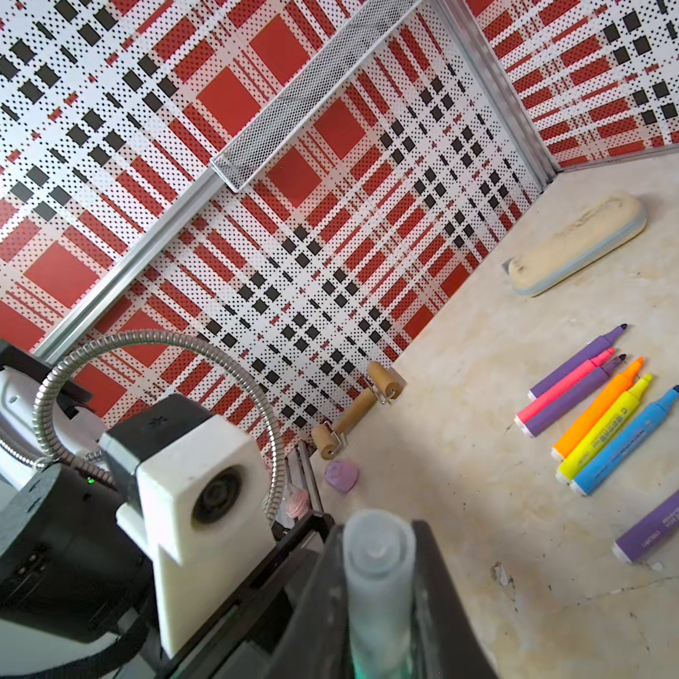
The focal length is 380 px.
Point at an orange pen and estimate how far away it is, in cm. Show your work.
Position in the image: (621, 383)
Opposite edges: (553, 457), (643, 358)
Size in pixels = √((643 - 553)² + (457 - 358)²) = 134 px
True size ≈ 12.5 cm
Distance from the camera = focal length × true size / size in pixels = 380 × 12.5 / 134 = 35.4 cm
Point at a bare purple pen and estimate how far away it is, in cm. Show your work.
Position in the image: (560, 406)
Opposite edges: (525, 433), (625, 357)
Size in pixels = √((625 - 525)² + (433 - 357)²) = 126 px
True size ≈ 12.1 cm
Distance from the camera = focal length × true size / size in pixels = 380 × 12.1 / 126 = 36.5 cm
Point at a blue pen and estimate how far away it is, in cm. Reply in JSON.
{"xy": [624, 444], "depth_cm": 32.4}
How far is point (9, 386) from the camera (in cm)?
33.4
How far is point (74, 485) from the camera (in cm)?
17.2
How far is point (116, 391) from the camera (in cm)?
64.2
